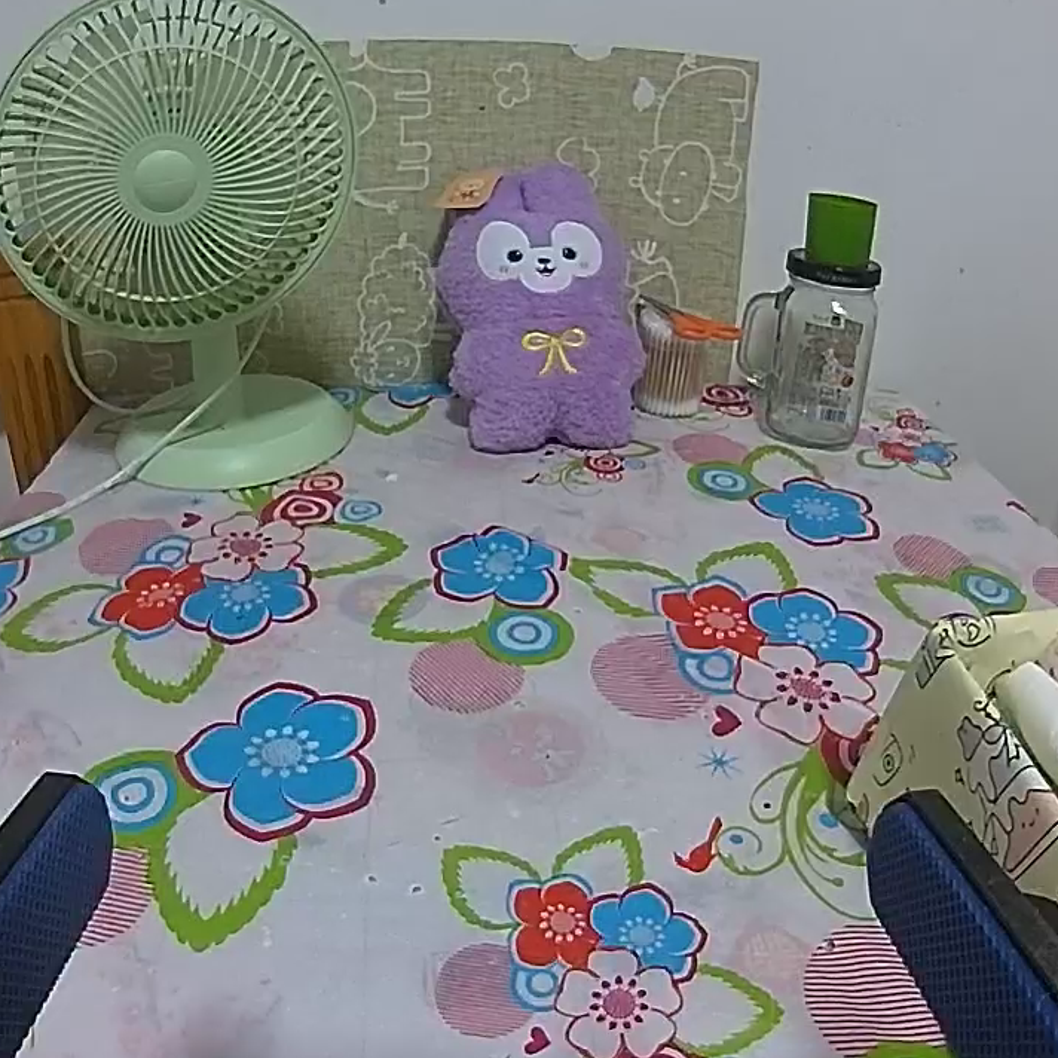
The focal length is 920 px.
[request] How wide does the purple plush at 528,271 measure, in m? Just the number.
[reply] 0.124
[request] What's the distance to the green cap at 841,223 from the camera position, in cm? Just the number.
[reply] 59.5
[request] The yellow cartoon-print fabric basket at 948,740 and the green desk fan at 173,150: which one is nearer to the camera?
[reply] yellow cartoon-print fabric basket
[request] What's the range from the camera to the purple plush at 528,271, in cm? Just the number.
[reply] 63.1
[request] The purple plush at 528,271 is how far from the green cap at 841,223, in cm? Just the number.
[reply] 23.0
